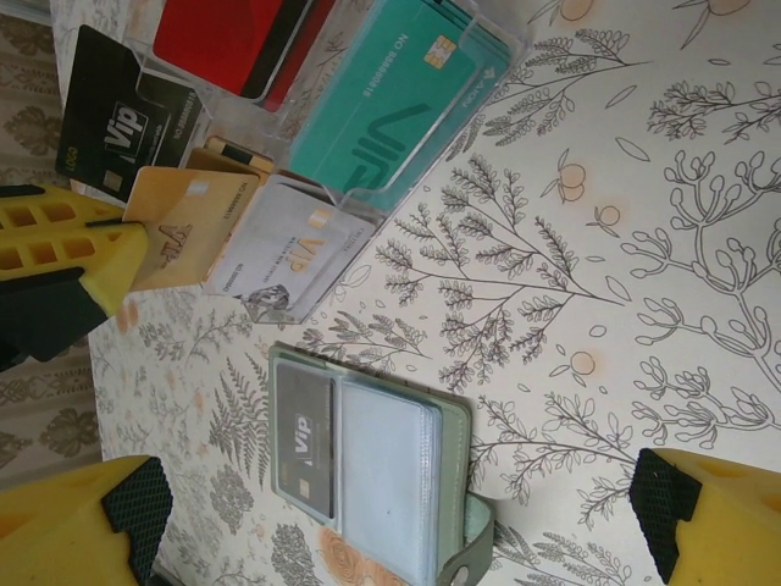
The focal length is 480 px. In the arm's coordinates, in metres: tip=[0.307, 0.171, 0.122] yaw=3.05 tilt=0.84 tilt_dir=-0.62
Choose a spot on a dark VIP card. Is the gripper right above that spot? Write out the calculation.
Dark VIP card: pixel (305, 387)
Where the gripper would land: (608, 375)
Gap right in the image: about -0.174 m
Gap up in the image: about -0.031 m
Image right, in the arm's axes = (cos(yaw), sin(yaw)) = (cos(3.05), sin(3.05)) = (-0.996, 0.091)
Image up, in the arm's axes = (-sin(yaw), cos(yaw)) = (-0.091, -0.996)
Move = gap right * image right + gap up * image up = -0.174 * (-0.996, 0.091) + (-0.031) * (-0.091, -0.996) = (0.176, 0.015) m
New position = tip + move = (0.307, 0.171) + (0.176, 0.015) = (0.483, 0.186) m
Distance to move = sqrt(0.176^2 + 0.015^2) = 0.177 m
Lined up (within 0.02 m)? 0.177 >= 0.02, so no
